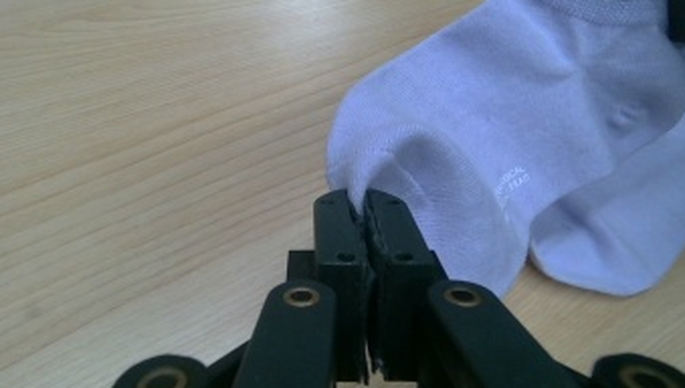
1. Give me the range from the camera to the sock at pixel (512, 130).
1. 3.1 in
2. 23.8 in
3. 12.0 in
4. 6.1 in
4. 6.1 in
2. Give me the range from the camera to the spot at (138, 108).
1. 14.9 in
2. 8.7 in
2. 8.7 in
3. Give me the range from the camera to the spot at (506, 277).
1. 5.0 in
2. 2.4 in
1. 5.0 in
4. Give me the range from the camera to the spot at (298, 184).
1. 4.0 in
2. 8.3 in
2. 8.3 in
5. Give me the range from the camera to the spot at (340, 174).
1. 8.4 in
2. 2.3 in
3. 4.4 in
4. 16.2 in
3. 4.4 in
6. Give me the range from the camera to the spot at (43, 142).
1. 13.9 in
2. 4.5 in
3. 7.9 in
3. 7.9 in
